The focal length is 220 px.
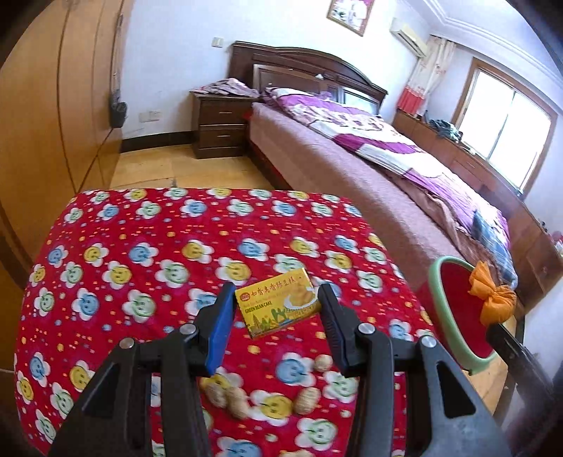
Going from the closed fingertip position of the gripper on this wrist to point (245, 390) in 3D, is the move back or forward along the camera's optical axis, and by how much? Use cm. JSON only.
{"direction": "forward", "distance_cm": 2.3}

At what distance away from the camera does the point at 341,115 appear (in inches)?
62.01

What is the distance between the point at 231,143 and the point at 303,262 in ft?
5.065

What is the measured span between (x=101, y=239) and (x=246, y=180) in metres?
1.276

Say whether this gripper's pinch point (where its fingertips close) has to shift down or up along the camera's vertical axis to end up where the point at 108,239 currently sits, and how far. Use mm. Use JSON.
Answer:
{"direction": "up", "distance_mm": 25}

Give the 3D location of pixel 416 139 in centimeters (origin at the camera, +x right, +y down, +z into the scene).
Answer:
(199.6, -135.0, 246.6)

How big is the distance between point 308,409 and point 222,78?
2002mm

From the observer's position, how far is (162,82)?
1208mm

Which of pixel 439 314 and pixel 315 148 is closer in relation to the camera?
pixel 439 314

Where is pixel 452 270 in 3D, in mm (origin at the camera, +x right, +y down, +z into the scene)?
(372, 81, 349)

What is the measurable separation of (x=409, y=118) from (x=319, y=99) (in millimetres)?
1944

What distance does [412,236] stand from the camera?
64.5 cm

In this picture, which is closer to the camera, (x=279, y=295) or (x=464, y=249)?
(x=279, y=295)

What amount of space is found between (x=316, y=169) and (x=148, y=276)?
933 mm

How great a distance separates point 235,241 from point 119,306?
0.170m

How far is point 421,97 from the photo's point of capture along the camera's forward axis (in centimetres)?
222.4

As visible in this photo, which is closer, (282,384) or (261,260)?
(282,384)

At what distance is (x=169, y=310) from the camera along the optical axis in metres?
0.192

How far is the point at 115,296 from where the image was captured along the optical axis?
180 millimetres

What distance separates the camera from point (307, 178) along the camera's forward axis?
3.536 ft

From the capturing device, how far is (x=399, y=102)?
2.465 m

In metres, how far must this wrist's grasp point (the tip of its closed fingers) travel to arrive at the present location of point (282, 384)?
0.111

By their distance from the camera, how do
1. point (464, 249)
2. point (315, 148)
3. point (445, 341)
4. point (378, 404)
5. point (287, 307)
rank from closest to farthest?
1. point (378, 404)
2. point (287, 307)
3. point (445, 341)
4. point (464, 249)
5. point (315, 148)

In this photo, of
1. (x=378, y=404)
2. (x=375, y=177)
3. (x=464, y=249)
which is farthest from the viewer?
(x=375, y=177)

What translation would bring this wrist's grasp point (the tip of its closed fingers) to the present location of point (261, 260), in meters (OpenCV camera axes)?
(-0.022, 0.000, 0.140)

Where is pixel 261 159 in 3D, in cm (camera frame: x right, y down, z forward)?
(-12.4, -52.3, 149.0)

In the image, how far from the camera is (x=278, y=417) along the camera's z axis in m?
0.138
